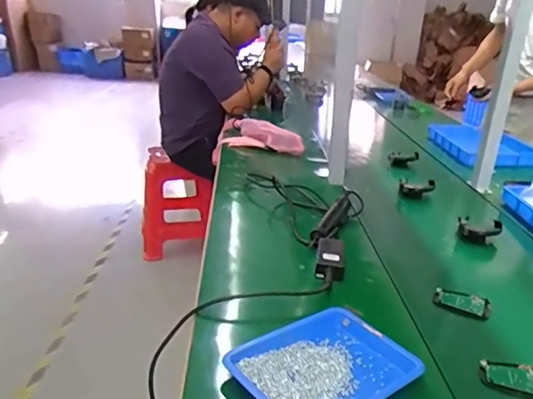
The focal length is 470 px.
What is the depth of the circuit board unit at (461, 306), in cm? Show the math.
Edges: (433, 294), (490, 312)
Physical size ≈ 10.4 cm
Apparent size = √((490 − 433)² + (312 − 294)²) = 60 px
Depth = focal length × physical size / apparent size = 470 × 10.4 / 60 = 81.5 cm
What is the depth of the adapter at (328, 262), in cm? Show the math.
Edges: (332, 238), (332, 281)
Physical size ≈ 8.2 cm
Apparent size = 281 − 238 = 43 px
Depth = focal length × physical size / apparent size = 470 × 8.2 / 43 = 89.6 cm
